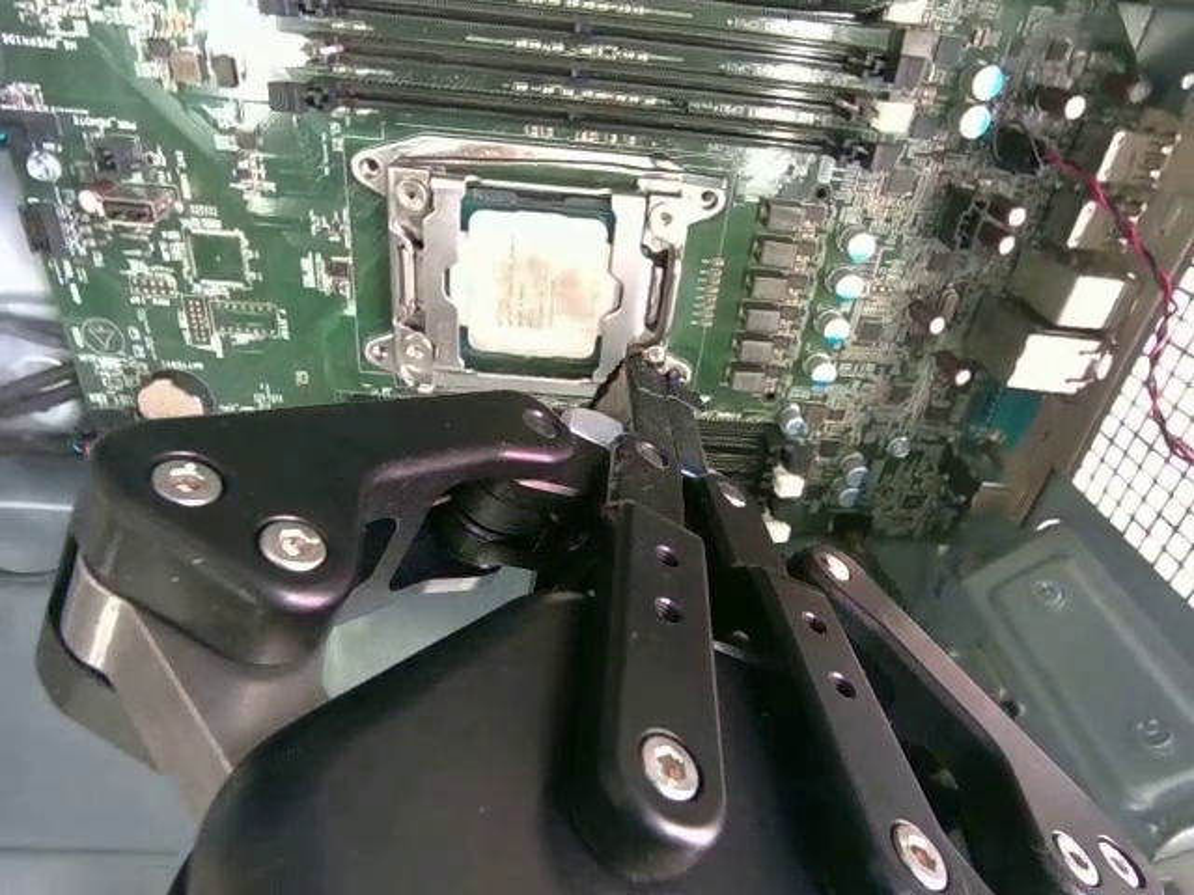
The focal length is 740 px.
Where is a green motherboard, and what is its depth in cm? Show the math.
Position in the image: (318, 200)
Endpoints: (47, 267), (1116, 267)
Apparent span = 1116 - 47 = 1069 px
Real span ≈ 30.2 cm
Depth = focal length * real span / apparent span = 740 * 30.2 / 1069 = 20.9 cm
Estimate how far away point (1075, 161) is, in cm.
19.6
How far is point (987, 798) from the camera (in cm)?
8.6
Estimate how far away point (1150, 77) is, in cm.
18.8
